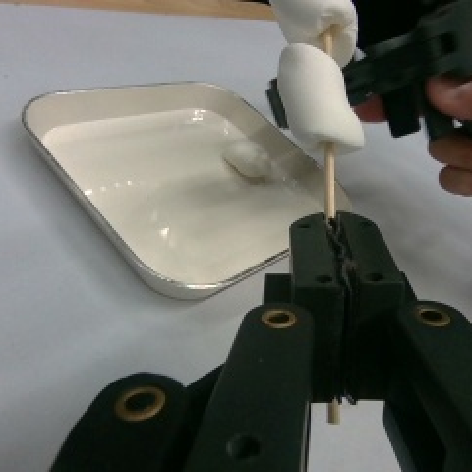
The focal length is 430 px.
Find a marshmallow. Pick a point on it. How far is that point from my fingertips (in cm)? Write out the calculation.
Where the fingertips would meet: at (325, 264), depth ≈ 11.4 cm
Marshmallow: at (321, 118), depth ≈ 11.9 cm
Ahead = object depth − fingertip depth = 11.9 − 11.4 = 0.5 cm
Right of the fingertips ≈ -0.1 cm
Down from the fingertips ≈ -4.0 cm
Distance = √(ahead² + right² + down²) = √(0.5² + (-0.1)² + (-4.0)²) = 4.0 cm
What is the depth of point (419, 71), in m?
0.182
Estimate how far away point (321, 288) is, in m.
0.080
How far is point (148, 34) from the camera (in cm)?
36.9
